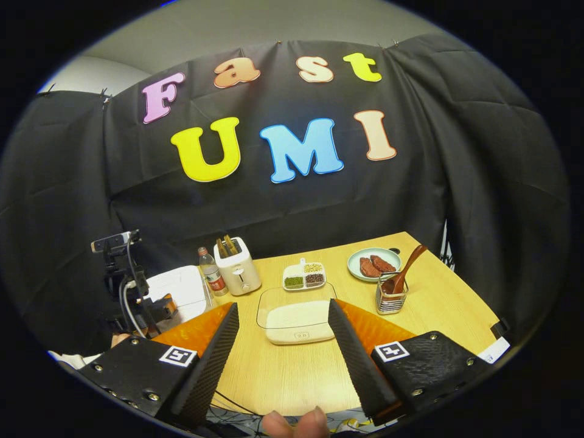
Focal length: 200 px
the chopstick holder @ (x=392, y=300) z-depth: 42 centimeters
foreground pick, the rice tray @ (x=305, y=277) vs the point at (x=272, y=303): the point at (x=272, y=303)
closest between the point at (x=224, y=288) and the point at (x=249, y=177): the point at (x=224, y=288)
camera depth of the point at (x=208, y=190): 82 centimeters
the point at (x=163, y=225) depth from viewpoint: 81 centimeters
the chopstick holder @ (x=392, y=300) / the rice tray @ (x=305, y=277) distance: 34 centimeters
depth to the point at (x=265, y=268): 79 centimeters
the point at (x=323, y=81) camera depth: 73 centimeters
